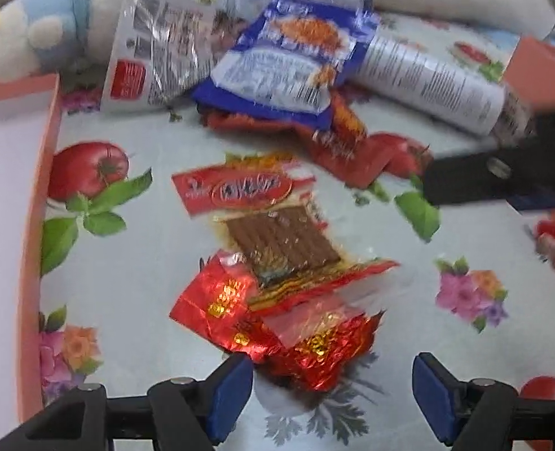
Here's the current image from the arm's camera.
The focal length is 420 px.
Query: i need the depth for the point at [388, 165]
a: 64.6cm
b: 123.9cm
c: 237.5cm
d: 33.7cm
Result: d
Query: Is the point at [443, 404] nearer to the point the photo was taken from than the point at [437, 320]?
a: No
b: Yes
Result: b
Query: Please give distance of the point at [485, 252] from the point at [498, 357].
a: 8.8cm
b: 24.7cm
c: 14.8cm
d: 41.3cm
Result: a
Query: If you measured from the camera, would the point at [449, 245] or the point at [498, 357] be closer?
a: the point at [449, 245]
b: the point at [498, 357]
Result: b
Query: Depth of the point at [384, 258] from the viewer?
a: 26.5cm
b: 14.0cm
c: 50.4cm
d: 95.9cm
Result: a
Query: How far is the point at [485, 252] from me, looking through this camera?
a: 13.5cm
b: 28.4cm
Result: b
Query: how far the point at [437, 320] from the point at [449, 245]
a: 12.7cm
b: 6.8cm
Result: b
